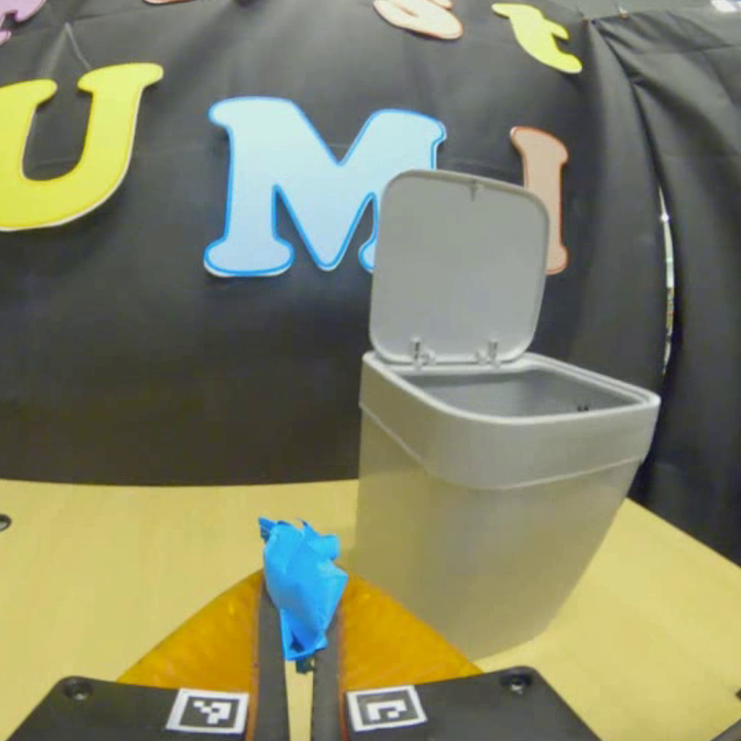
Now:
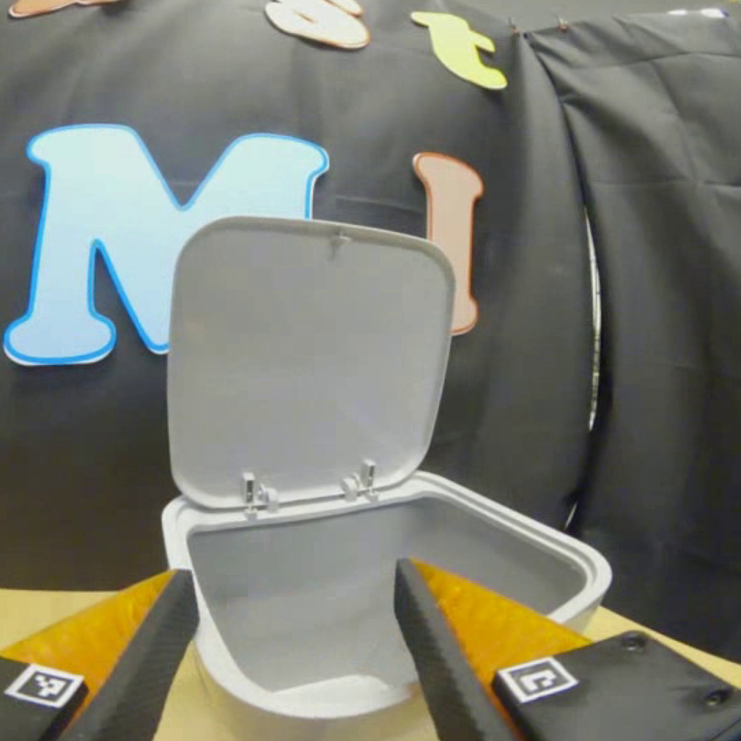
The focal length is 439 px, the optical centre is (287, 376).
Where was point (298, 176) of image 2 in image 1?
[424, 143]
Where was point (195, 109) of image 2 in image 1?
[337, 87]
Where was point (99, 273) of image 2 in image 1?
[279, 209]
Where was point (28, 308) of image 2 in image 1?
[224, 233]
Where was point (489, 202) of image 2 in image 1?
[573, 168]
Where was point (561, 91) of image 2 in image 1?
[630, 73]
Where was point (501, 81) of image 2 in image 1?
[577, 65]
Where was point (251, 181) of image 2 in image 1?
[390, 146]
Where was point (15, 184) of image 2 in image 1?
[196, 141]
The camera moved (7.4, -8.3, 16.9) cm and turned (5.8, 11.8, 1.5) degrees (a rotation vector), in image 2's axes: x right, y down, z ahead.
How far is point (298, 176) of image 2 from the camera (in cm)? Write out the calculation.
Same point in image 1: (424, 143)
Lens distortion: too large to triangulate
Depth ≈ 58.3 cm
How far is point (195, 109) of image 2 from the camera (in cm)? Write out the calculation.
Same point in image 1: (337, 87)
Lens distortion: too large to triangulate
Depth ≈ 51.3 cm
